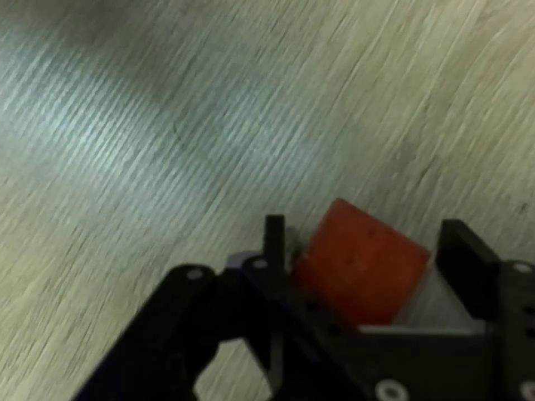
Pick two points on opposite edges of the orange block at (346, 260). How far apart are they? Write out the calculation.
Real size ≈ 3.9 cm
Edges: (311, 240), (408, 297)
Apparent size = √((408 − 311)² + (297 − 240)²) = 113 px
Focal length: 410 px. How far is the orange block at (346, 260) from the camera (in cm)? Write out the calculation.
Distance = focal length × real size / apparent size = 410 × 3.9 / 113 = 14.2 cm
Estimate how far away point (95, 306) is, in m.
0.188
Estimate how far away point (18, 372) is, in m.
0.188
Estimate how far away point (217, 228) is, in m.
0.187
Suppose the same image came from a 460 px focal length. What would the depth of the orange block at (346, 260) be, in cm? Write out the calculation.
Distance = focal length × real size / apparent size = 460 × 3.9 / 113 = 15.9 cm
